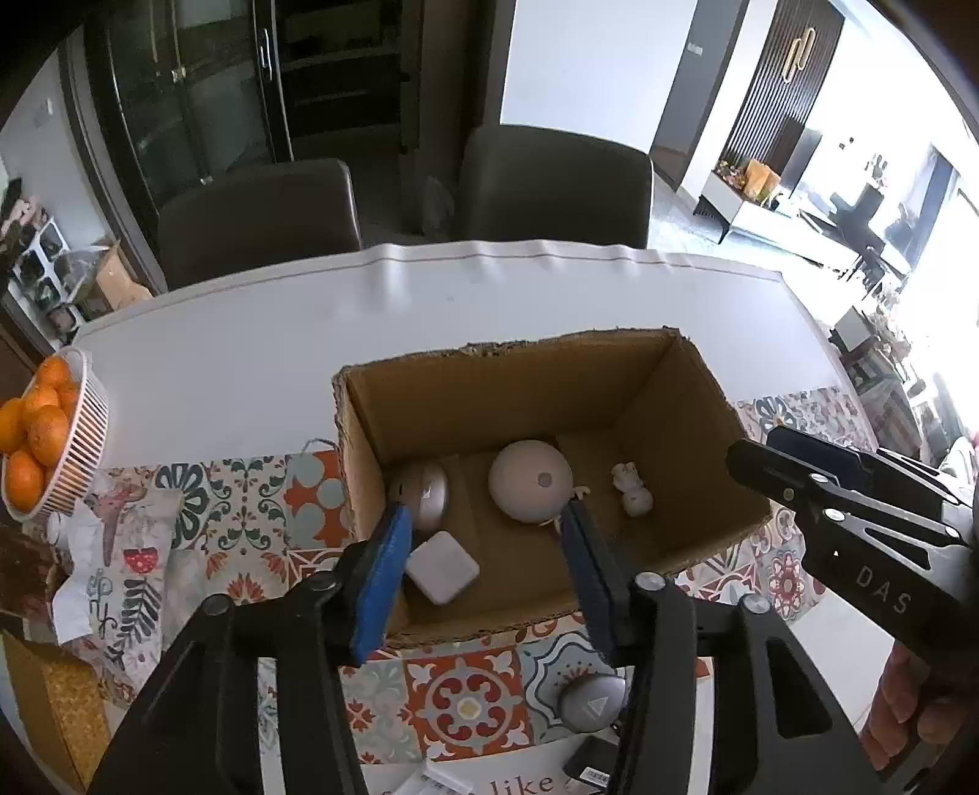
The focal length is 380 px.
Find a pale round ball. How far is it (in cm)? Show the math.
Pixel: (530, 482)
Opposite edges: (506, 515), (555, 447)
Span in the image = √((555 − 506)² + (515 − 447)²) = 84 px
Real span ≈ 7.1 cm
Depth = focal length × real span / span in the image = 380 × 7.1 / 84 = 32.1 cm
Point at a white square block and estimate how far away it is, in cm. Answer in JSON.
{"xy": [442, 566], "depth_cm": 25.8}
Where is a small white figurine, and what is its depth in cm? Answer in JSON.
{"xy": [631, 488], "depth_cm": 31.6}
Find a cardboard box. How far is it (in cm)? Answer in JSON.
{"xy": [489, 392], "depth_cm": 25.3}
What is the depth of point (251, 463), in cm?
32.1
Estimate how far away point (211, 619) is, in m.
0.056
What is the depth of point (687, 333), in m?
0.460
